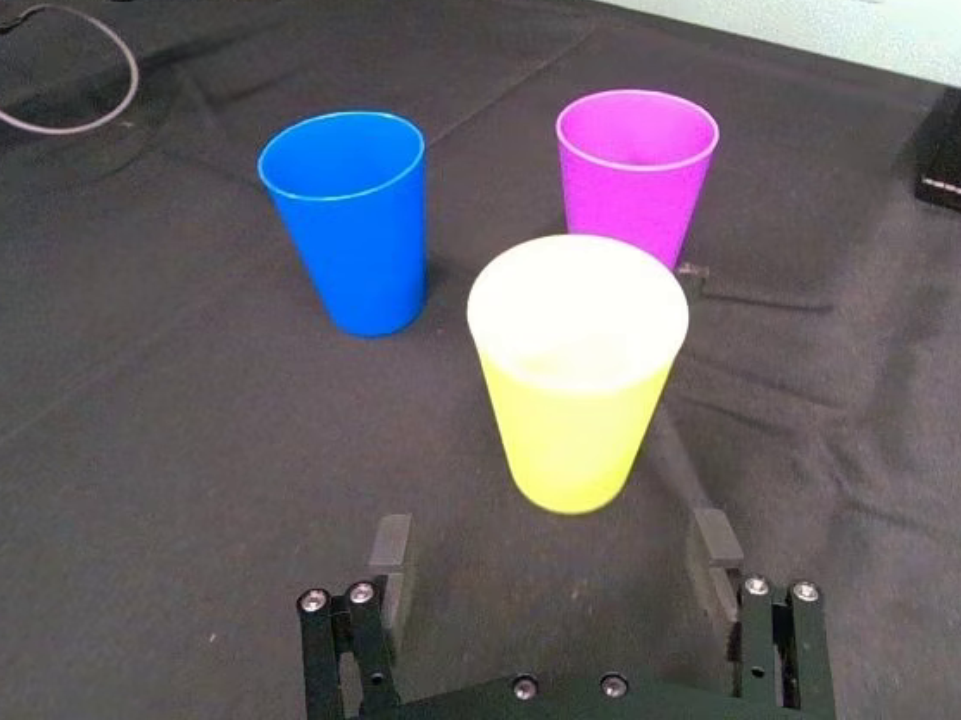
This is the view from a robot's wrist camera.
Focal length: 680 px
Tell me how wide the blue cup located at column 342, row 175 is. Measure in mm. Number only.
54

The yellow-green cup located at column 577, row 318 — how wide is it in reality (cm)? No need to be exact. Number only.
6

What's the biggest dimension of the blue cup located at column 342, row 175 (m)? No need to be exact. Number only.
0.09

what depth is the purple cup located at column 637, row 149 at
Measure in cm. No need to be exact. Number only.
30

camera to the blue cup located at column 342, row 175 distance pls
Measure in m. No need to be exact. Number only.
0.30

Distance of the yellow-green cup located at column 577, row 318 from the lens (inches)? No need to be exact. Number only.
9

